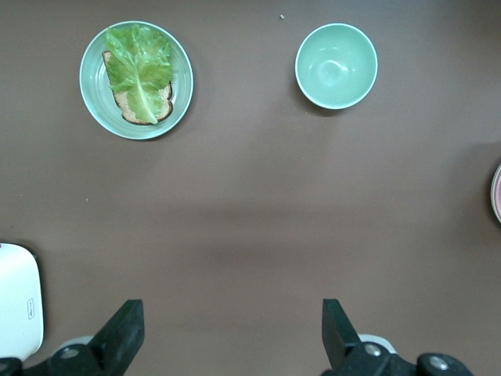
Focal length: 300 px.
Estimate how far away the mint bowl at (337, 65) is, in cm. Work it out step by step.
Real span ≈ 13.6 cm
Opposite edges: (295, 66), (377, 66)
Span in the image = 377 - 295 = 82 px
Depth = focal length × real span / span in the image = 300 × 13.6 / 82 = 49.8 cm
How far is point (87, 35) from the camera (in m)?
0.539
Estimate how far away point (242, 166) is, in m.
0.566
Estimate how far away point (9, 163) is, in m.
0.571
